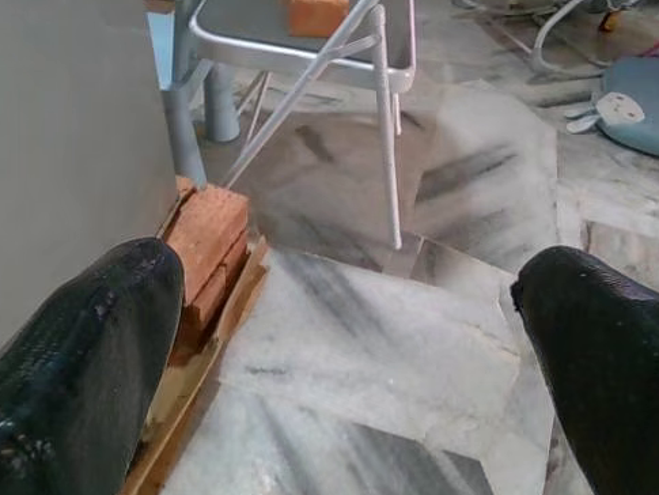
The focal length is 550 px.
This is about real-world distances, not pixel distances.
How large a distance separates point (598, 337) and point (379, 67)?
2.691ft

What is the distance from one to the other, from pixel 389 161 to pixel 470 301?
325 millimetres

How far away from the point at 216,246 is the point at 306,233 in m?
0.30

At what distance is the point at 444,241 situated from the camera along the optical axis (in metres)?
1.18

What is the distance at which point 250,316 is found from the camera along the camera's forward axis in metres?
1.01

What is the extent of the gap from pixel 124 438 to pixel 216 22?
923 millimetres

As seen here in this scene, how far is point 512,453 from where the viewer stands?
35.00 inches

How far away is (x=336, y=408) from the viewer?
2.983 ft

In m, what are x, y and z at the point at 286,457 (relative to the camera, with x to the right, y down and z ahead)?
(-0.067, 0.323, 0.851)

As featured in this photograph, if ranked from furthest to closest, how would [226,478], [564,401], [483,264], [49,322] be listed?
[483,264] > [226,478] > [564,401] > [49,322]

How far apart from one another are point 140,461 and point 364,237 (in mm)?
613

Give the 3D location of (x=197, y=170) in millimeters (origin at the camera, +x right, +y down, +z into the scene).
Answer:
(-263, -153, 1087)

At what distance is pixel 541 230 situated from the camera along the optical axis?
123.3cm

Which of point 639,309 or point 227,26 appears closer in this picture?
point 639,309

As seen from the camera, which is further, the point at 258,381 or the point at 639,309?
the point at 258,381

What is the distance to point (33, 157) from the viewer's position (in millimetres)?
508

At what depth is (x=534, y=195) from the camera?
4.310 ft

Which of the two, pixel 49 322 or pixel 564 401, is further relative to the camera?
pixel 564 401

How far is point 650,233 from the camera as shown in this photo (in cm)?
126.3

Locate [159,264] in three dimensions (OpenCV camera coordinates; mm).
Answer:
(-28, 3, 91)

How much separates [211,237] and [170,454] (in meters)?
0.34

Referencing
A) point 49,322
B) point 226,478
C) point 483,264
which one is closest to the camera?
point 49,322

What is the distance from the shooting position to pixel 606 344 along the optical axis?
77 millimetres
